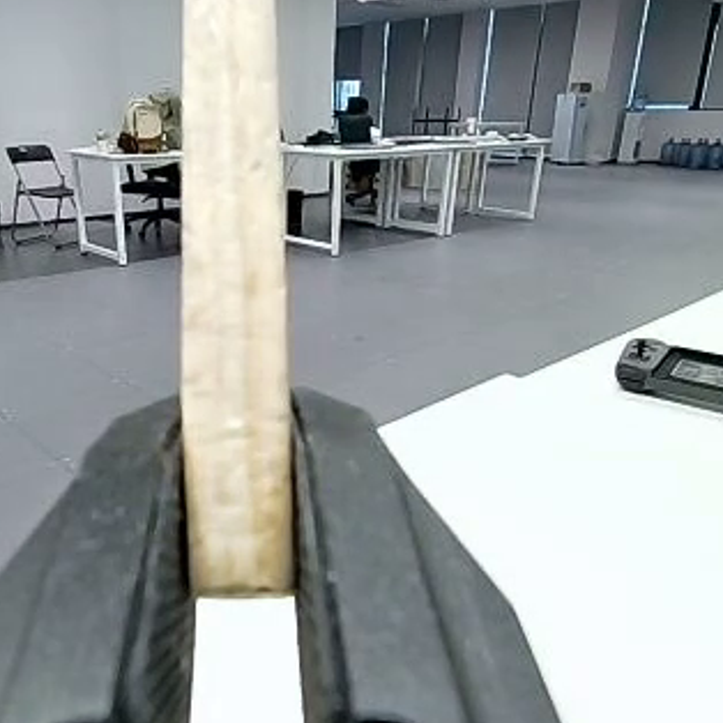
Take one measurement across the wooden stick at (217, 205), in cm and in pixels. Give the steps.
Actual size: about 1.2 cm
Endpoints: (182, 206), (281, 204)
Size in pixels = sqrt((281 - 182)^2 + (206 - 204)^2) = 99 px
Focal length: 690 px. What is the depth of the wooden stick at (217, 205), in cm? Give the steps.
Depth = focal length * actual size / size in pixels = 690 * 1.2 / 99 = 8.4 cm
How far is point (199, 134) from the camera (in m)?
0.086
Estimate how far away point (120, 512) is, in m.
0.069
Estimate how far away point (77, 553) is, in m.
0.065
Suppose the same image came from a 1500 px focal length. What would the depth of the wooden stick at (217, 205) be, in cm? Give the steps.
Depth = focal length * actual size / size in pixels = 1500 * 1.2 / 99 = 18.2 cm
